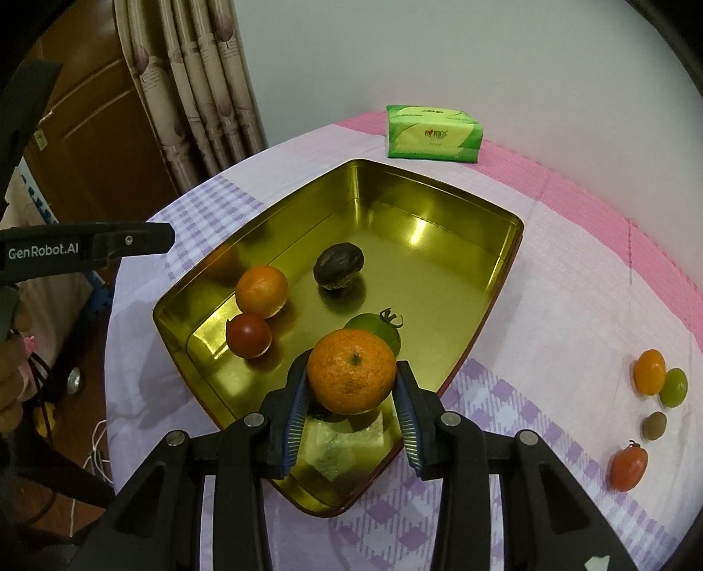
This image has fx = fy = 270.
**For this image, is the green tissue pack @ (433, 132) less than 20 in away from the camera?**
yes

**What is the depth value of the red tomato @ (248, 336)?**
6.5 in

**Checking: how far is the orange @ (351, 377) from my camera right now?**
4.0 in

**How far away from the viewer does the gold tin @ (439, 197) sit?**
8.6 in

